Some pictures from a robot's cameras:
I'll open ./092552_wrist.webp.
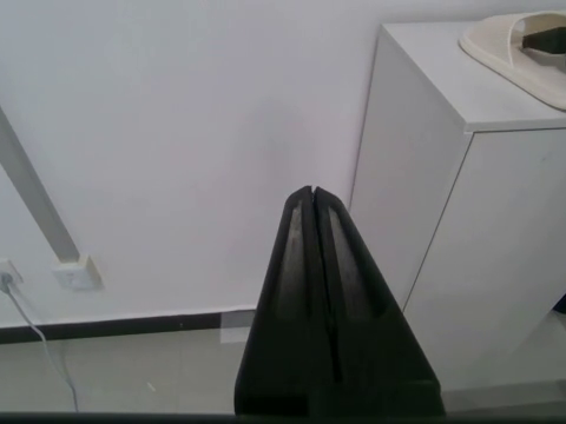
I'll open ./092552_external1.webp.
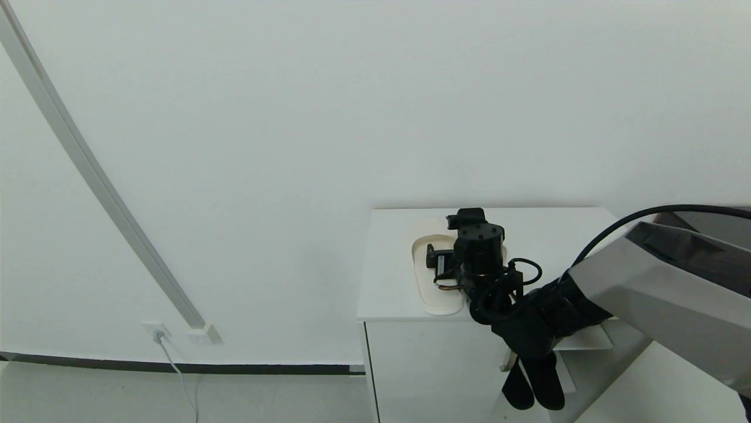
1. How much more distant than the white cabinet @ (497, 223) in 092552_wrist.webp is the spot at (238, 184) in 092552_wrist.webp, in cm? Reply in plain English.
The spot at (238, 184) in 092552_wrist.webp is farther by 33.4 cm.
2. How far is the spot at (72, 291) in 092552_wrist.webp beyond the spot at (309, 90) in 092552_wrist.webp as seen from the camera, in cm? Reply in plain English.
31.5 cm.
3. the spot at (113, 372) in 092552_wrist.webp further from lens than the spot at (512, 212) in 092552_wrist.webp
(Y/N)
Y
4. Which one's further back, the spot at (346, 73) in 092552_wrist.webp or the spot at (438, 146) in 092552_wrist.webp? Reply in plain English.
The spot at (346, 73) in 092552_wrist.webp, it's more distant.
